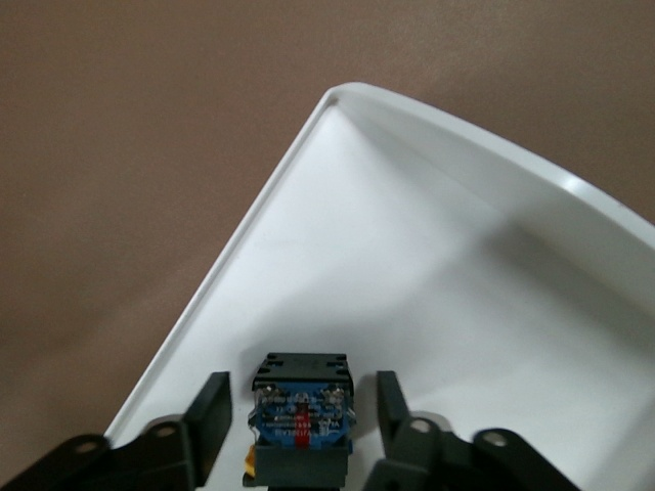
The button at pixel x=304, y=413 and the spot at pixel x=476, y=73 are 199 millimeters apart.
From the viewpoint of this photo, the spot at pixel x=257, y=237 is 176 millimeters away.
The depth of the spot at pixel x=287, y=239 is 175 millimeters.
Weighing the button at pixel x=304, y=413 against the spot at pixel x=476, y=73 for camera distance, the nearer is the button at pixel x=304, y=413.
